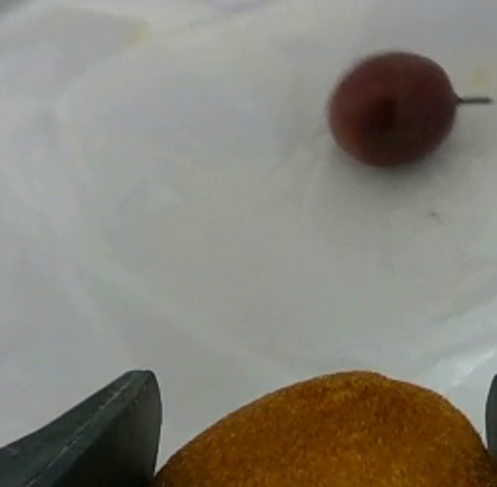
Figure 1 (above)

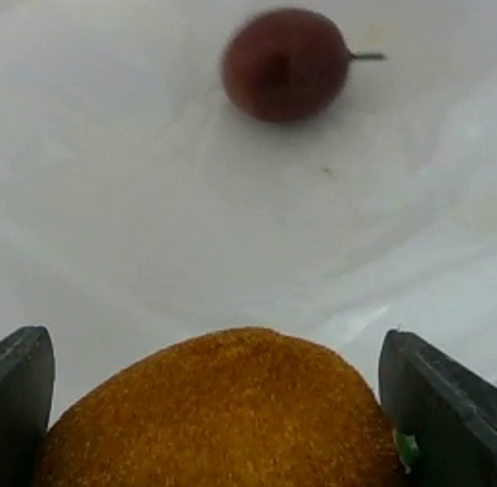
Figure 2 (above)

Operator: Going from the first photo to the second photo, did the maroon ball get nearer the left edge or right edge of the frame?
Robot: left edge
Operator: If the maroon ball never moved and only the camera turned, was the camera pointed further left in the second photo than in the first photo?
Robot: no
